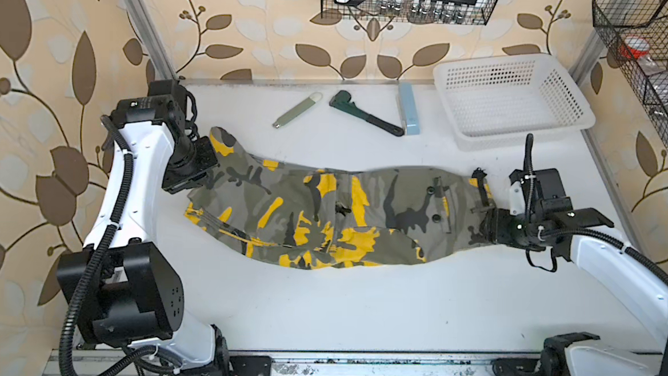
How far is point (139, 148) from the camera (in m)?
0.526
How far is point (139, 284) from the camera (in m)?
0.433
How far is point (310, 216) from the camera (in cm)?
93.8
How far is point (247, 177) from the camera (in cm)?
92.8
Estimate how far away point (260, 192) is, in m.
0.910
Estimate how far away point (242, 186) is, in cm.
86.8
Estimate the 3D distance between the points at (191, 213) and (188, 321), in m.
0.230
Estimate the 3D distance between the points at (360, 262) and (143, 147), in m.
0.511
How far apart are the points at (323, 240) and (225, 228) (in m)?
0.204
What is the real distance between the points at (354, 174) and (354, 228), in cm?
14.0
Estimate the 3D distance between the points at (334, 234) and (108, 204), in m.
0.513
